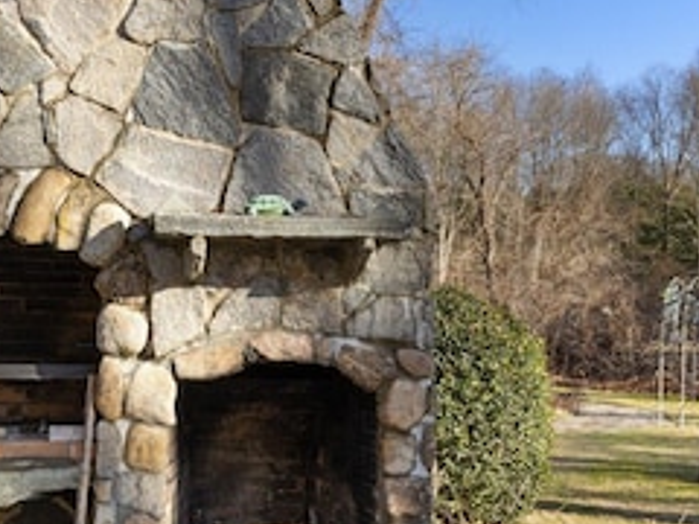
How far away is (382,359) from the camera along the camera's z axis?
355 centimetres

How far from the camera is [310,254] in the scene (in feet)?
11.5

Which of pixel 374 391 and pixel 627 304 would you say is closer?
pixel 374 391

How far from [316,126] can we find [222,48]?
1.58ft

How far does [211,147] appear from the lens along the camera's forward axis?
3.43 metres

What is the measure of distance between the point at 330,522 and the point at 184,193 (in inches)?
70.9

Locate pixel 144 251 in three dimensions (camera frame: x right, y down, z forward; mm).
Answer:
(-789, -39, 3293)

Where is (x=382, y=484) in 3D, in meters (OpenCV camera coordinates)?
(0.11, 0.88, 3.58)

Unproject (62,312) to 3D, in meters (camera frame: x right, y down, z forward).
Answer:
(-1.42, 0.25, 4.20)

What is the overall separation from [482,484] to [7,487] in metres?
2.94

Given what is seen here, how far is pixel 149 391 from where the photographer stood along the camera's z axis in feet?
10.8

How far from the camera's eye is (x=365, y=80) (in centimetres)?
364

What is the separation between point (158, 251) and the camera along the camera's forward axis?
3278 millimetres

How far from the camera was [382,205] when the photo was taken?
3562 millimetres

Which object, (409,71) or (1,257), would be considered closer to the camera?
(1,257)

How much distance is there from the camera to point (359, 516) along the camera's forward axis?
3976 mm

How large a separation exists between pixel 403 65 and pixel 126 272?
39.0 ft

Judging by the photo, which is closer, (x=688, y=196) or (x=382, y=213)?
(x=382, y=213)

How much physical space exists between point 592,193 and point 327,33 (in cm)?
1717

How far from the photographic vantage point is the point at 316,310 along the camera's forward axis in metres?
3.51

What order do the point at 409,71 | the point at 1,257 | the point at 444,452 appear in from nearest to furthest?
the point at 1,257 < the point at 444,452 < the point at 409,71

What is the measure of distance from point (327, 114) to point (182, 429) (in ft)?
5.30

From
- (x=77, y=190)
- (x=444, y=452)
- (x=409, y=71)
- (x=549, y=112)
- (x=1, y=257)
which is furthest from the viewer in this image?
(x=549, y=112)
